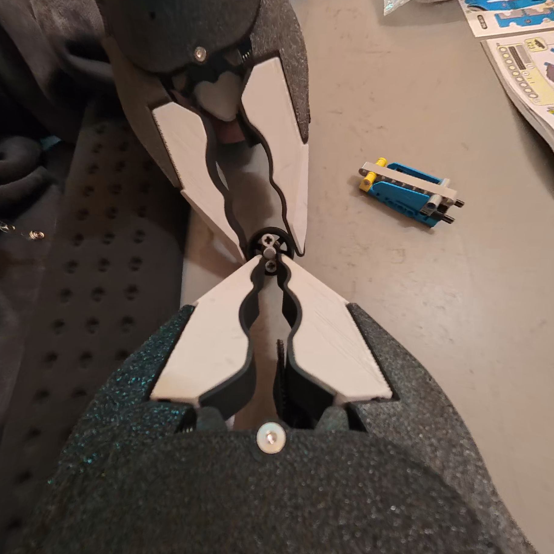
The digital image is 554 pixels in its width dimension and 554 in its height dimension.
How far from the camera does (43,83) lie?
208 mm

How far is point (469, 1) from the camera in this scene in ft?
0.875

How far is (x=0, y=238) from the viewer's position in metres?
0.236

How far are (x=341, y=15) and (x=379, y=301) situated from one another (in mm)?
319

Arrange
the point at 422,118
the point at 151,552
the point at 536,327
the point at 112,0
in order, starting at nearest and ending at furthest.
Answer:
the point at 151,552 → the point at 112,0 → the point at 536,327 → the point at 422,118

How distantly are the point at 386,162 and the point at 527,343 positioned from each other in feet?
0.543

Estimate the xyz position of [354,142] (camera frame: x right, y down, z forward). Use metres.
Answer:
(0.068, -0.120, 0.220)

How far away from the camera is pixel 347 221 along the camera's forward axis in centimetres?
19.6

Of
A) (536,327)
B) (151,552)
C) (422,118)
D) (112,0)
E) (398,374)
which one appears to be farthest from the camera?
(422,118)

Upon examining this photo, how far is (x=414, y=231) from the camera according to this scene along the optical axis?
19.1 centimetres

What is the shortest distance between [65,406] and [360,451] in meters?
0.178

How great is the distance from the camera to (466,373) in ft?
0.517

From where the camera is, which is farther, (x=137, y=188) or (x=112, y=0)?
(x=137, y=188)

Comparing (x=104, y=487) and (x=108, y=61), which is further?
(x=108, y=61)

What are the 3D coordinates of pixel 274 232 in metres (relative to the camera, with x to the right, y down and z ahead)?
(-0.002, -0.028, 0.152)

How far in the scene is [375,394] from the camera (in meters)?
0.064

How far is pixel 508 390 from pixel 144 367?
0.206 m

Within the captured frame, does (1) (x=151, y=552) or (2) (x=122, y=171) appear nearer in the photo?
(1) (x=151, y=552)

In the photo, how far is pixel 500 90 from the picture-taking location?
0.752ft

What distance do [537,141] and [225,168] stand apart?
26.4cm

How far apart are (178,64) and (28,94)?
260mm

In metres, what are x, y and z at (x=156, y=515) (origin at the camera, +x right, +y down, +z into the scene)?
(-0.020, 0.040, 0.040)

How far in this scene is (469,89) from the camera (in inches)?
9.12
